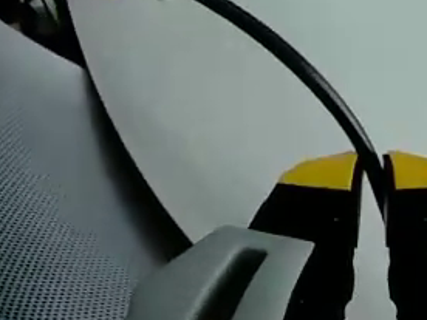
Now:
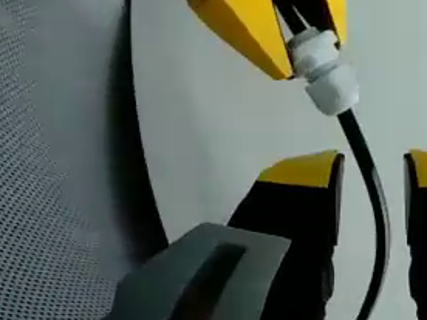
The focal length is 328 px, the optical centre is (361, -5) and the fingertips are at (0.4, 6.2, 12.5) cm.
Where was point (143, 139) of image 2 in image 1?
[142, 173]
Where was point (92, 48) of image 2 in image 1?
[72, 121]
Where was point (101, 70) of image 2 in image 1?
[88, 134]
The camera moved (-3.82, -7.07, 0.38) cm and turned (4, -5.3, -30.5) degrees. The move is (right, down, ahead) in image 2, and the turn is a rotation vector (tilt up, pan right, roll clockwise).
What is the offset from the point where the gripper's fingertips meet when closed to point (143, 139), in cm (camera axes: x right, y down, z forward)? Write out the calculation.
In image 1: (142, 173)
Lens distortion: too large to triangulate
Estimated depth ~ 20.1 cm
Right of the camera ~ -17.5 cm
Down from the camera ~ 11.6 cm
From the fingertips = (right, down, depth) - fingertips = (-17.5, 11.6, 20.1) - (0.4, 6.2, 12.5) = (-17.9, 5.4, 7.6) cm
If I closed now, would that point be between the fingertips? no
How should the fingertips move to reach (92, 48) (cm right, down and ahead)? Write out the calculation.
In image 1: (72, 121)
Lens distortion: too large to triangulate
Estimated depth ~ 21.8 cm
Right of the camera ~ -24.2 cm
Down from the camera ~ 4.8 cm
From the fingertips = (right, down, depth) - fingertips = (-24.2, 4.8, 21.8) - (0.4, 6.2, 12.5) = (-24.6, -1.4, 9.3) cm
If I closed now, would that point be between the fingertips? no
